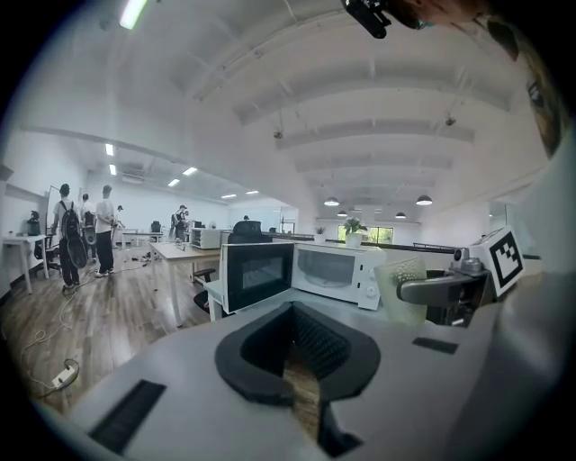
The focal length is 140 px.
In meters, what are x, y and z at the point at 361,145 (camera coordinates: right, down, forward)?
(1.943, -2.425, 3.154)

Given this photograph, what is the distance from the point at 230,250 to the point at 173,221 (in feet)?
16.34

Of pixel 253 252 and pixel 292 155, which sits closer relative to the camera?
pixel 253 252

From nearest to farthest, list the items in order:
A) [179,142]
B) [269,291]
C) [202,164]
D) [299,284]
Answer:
[269,291], [299,284], [179,142], [202,164]

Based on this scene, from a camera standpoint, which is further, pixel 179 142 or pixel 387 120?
pixel 387 120

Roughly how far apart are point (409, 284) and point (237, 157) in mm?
3424

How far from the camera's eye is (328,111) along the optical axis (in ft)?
7.65

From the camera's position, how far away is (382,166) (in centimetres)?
359.5

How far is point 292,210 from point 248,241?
4391mm

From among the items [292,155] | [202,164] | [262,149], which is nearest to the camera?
[202,164]

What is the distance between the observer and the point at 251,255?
48.7 cm

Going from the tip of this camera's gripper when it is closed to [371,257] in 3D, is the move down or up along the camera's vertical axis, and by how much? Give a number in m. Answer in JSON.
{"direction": "down", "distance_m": 0.044}

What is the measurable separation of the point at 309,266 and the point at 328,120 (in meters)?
3.46

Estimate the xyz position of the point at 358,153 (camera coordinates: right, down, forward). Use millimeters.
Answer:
(2000, -2355, 3469)

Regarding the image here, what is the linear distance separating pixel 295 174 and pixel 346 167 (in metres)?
1.79

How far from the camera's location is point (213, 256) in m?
1.39

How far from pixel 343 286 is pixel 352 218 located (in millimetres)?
325

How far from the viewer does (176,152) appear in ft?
5.43

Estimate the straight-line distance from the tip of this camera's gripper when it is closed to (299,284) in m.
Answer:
0.60

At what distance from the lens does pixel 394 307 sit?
5.71 inches

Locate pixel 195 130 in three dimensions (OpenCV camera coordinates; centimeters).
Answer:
(-170.2, -184.5, 180.6)

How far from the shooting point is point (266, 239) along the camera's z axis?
135.2cm

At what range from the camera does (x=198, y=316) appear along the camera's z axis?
1.26m

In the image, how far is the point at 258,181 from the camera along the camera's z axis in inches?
137.20

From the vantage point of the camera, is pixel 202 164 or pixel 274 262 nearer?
pixel 274 262

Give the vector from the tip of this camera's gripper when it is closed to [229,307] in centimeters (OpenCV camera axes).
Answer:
(-21.6, 20.1, 30.0)

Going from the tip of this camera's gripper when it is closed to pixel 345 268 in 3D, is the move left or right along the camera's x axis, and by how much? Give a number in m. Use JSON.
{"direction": "right", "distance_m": 0.245}
